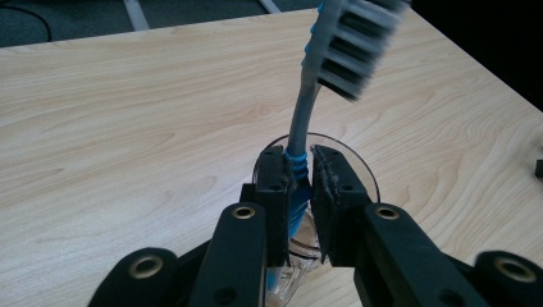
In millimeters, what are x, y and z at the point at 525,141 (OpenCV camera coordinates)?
(355, -17, 386)

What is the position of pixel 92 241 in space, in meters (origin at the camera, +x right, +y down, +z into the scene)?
(-0.139, 0.068, 0.214)

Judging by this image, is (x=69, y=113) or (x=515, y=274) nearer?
(x=515, y=274)

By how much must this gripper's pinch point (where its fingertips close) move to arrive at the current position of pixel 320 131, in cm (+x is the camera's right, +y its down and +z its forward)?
(4.7, -3.4, 20.9)

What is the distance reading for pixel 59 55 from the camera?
0.309m

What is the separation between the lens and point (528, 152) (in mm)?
373

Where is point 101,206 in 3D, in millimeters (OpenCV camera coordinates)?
(-141, 44, 230)

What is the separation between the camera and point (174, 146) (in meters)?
0.274

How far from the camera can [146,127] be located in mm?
280

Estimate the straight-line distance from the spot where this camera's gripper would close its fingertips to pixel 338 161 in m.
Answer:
0.024

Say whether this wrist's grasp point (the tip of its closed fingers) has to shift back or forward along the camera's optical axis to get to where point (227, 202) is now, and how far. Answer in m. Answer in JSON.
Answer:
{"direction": "forward", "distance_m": 0.139}

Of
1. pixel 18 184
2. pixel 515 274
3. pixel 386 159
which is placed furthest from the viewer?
pixel 386 159

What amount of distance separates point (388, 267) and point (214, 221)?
7.94 inches

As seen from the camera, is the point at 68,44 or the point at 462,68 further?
the point at 462,68

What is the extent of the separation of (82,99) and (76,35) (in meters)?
1.241

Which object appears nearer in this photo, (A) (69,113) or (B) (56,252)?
(B) (56,252)

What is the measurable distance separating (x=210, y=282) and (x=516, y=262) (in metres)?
0.061

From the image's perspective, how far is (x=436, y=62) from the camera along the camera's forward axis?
0.457 m

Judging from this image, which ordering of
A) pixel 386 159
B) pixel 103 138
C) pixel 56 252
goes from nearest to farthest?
1. pixel 56 252
2. pixel 103 138
3. pixel 386 159

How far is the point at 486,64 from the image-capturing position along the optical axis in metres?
0.574

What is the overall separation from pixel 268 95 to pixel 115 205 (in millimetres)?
202

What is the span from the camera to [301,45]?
1.342ft

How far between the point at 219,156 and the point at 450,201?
253mm

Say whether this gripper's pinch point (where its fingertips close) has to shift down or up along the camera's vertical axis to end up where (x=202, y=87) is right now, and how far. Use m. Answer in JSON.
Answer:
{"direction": "up", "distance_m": 0.085}

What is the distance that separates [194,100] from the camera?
0.311 metres

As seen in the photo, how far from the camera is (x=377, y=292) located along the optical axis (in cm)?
6.4

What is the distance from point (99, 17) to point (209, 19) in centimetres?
51.6
